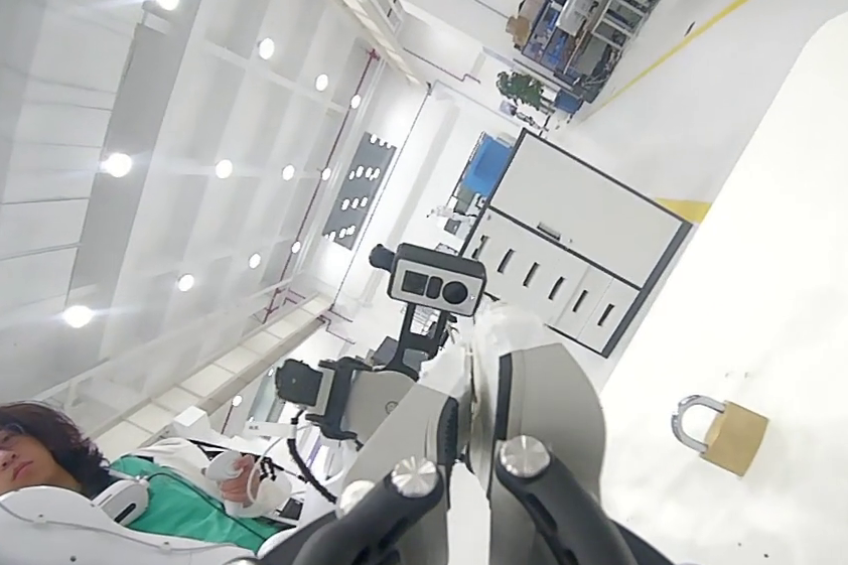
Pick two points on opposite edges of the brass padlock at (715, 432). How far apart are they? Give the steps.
Actual size ≈ 4.4 cm
Edges: (703, 458), (730, 402)
Apparent size = √((730 − 703)² + (458 − 402)²) = 62 px
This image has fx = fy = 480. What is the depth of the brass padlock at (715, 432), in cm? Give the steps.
Distance from the camera = focal length × actual size ÷ apparent size = 480 × 4.4 ÷ 62 = 34.1 cm
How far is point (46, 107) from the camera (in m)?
3.099
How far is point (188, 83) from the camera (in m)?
4.062
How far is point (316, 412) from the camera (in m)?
0.313
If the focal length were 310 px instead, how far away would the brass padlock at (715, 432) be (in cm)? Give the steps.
Distance from the camera = focal length × actual size ÷ apparent size = 310 × 4.4 ÷ 62 = 22.0 cm
